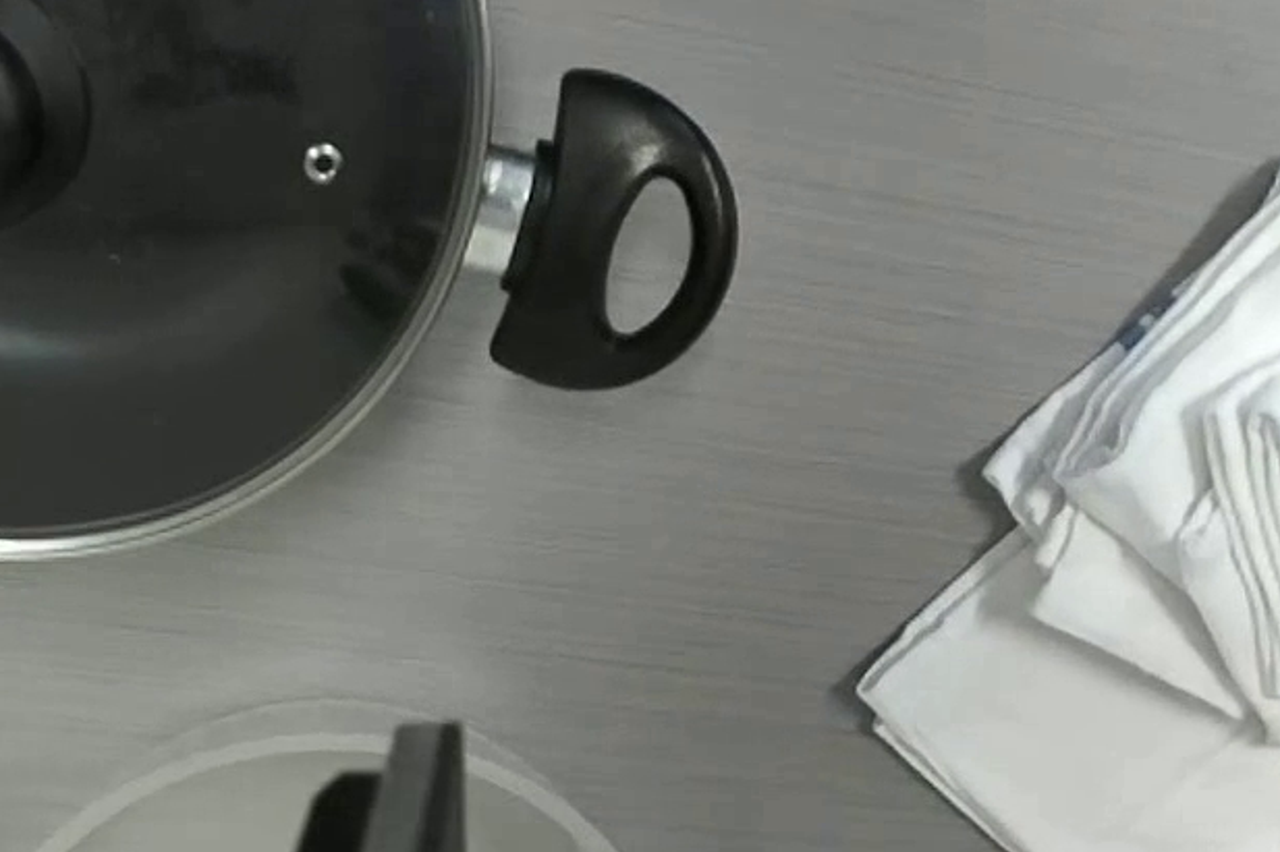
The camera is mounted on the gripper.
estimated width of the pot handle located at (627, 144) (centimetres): 6
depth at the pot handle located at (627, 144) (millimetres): 386
